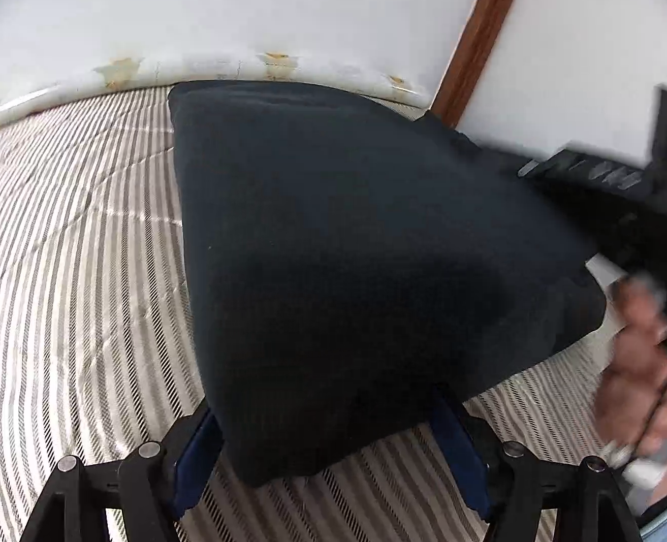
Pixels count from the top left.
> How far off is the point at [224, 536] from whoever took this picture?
8.2cm
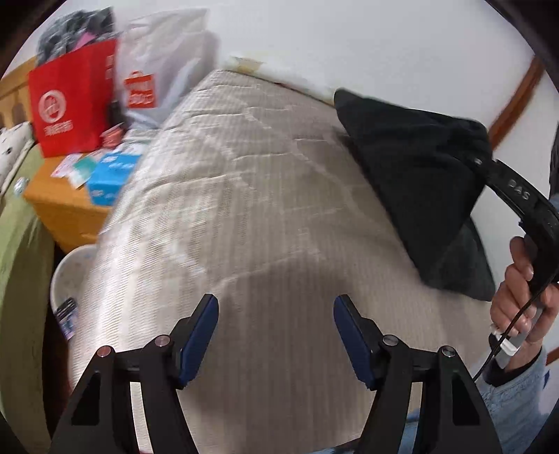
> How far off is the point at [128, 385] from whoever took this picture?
5.6cm
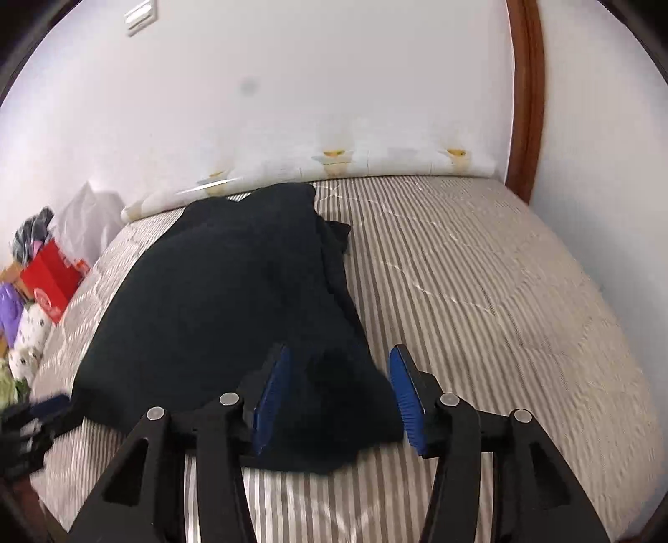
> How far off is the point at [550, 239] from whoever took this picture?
28.3cm
